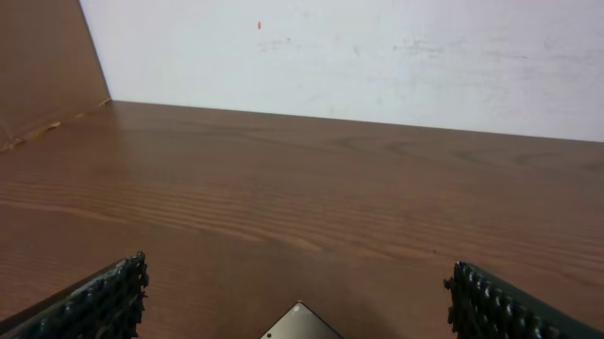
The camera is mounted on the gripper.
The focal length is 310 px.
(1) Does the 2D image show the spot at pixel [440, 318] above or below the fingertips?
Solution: below
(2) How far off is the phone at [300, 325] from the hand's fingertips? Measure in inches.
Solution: 6.8
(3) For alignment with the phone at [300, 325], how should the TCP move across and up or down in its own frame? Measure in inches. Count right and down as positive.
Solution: -0.1, 5.7
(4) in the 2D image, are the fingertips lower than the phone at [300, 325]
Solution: no
